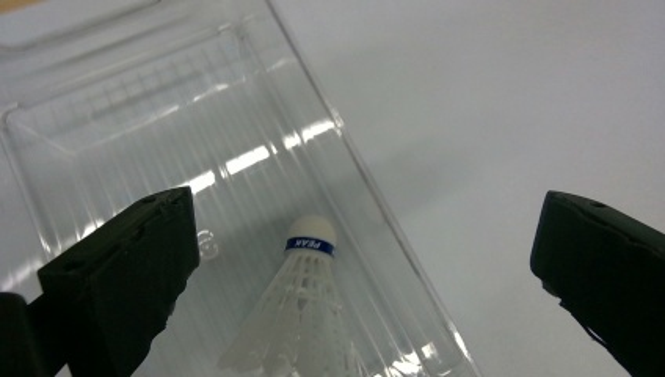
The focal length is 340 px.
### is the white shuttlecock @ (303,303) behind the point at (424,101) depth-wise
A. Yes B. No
B.

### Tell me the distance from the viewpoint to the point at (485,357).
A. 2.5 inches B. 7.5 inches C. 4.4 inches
B.

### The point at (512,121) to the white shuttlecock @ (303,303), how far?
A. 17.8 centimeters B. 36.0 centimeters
A.

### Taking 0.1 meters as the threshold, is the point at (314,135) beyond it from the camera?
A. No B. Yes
B.

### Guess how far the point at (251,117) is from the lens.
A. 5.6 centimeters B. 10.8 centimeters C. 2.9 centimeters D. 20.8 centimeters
D.

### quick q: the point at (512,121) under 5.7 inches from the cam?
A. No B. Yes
A.

